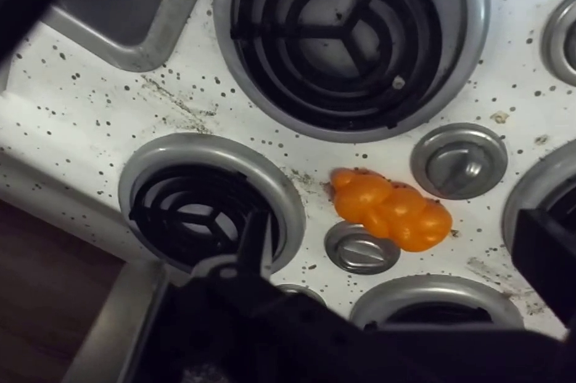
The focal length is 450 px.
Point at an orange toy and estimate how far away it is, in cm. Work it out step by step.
Pixel: (382, 205)
Edges: (332, 183), (445, 236)
Size in pixels = sqrt((445 - 332)**2 + (236 - 183)**2) = 125 px
Physical size ~ 7.8 cm
Distance = focal length * physical size / size in pixels = 450 * 7.8 / 125 = 28.1 cm
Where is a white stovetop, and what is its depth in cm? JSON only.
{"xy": [39, 145], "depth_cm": 31.5}
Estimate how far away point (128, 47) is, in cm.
25.6
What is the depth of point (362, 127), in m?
0.246
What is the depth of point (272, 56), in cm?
23.0
